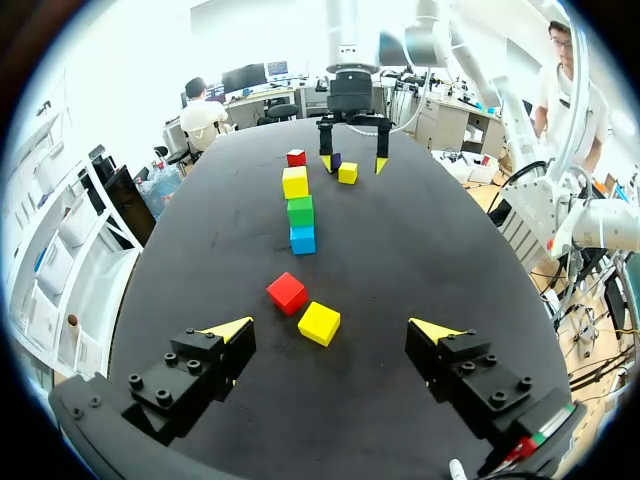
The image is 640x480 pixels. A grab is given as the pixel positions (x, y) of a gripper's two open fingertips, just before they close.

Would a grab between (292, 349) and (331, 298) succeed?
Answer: Yes

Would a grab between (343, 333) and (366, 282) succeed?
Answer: No

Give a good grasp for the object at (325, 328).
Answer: [[298, 316], [344, 338]]

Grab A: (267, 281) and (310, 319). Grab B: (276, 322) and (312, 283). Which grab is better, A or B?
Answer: B

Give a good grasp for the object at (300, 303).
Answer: [[271, 312], [305, 283]]

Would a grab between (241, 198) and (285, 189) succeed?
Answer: No

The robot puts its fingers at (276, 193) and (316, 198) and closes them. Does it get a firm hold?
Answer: Yes

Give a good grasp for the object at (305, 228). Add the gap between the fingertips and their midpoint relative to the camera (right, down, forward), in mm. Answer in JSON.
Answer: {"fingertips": [[269, 201], [326, 192]], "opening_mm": 76, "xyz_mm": [-42, -62, 268]}

